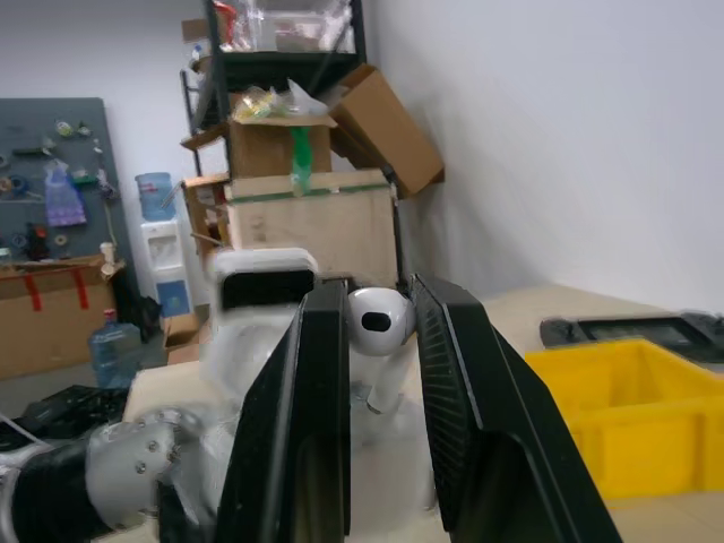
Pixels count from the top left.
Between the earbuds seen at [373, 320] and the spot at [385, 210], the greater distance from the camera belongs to the spot at [385, 210].
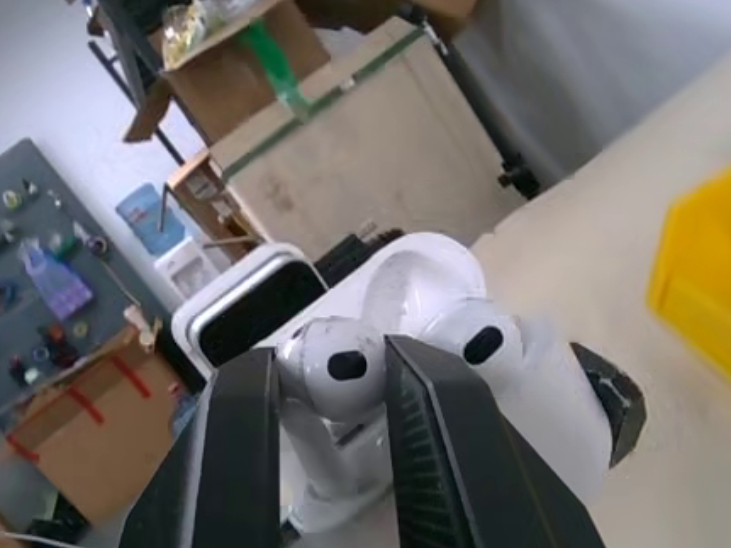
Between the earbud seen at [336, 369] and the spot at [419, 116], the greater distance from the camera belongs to the spot at [419, 116].
